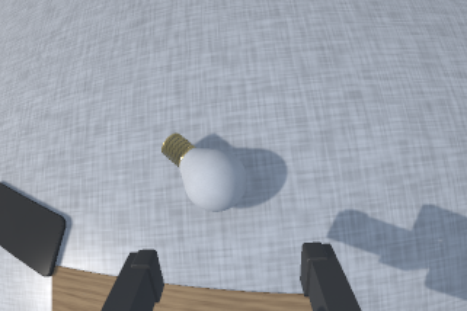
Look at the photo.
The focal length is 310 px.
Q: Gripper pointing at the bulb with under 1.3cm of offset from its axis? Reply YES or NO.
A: NO
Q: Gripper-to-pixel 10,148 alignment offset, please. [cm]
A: Shift it 32.3cm left and 1.9cm up.
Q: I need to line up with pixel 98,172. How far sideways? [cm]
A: Looks like 15.6cm left.
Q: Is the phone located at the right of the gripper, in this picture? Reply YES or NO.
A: NO
